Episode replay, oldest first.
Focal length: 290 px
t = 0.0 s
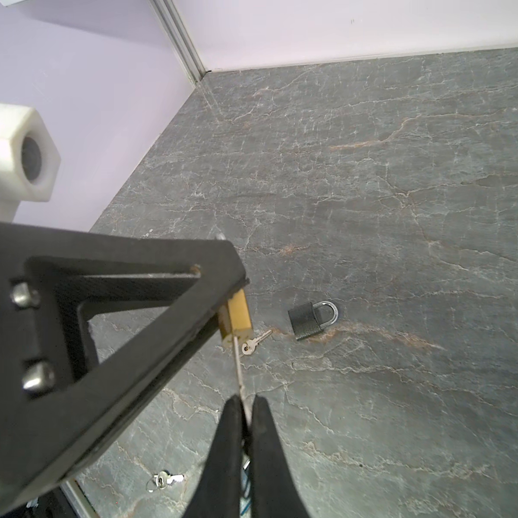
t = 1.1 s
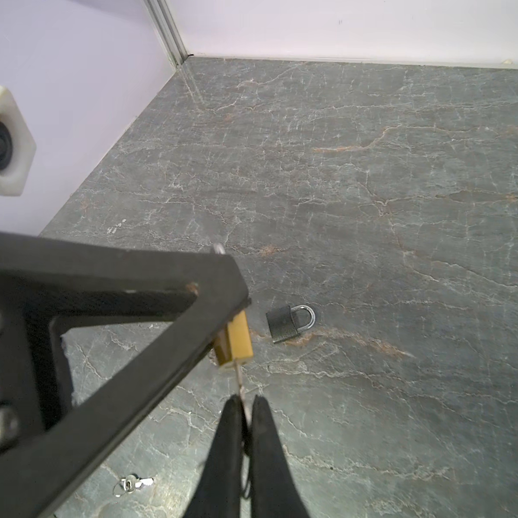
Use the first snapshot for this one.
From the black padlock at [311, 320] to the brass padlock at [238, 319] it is 8.8 inches.
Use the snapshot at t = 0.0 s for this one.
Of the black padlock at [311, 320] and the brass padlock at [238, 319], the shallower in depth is the brass padlock.
